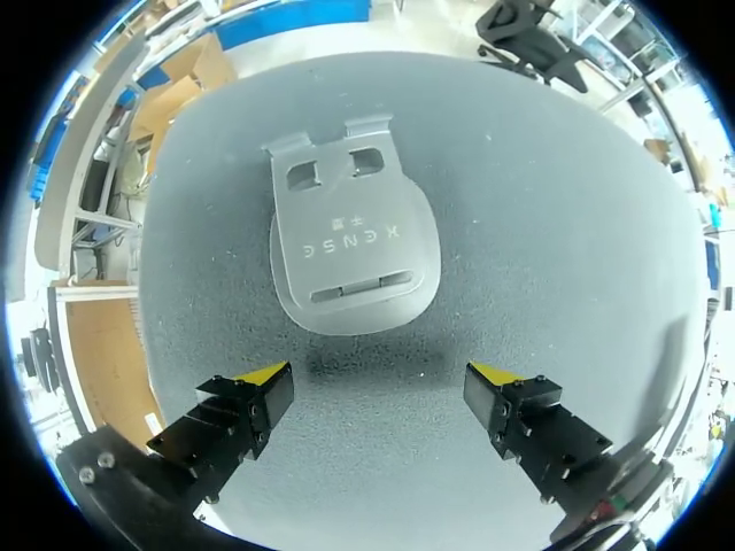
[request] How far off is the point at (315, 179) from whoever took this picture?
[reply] approximately 0.102 metres
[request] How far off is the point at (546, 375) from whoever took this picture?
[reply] approximately 0.124 metres
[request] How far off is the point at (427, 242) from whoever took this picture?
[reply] approximately 0.119 metres
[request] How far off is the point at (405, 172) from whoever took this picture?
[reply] approximately 0.121 metres
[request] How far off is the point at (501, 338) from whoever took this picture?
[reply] approximately 0.123 metres
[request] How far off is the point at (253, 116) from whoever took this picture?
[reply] approximately 0.118 metres
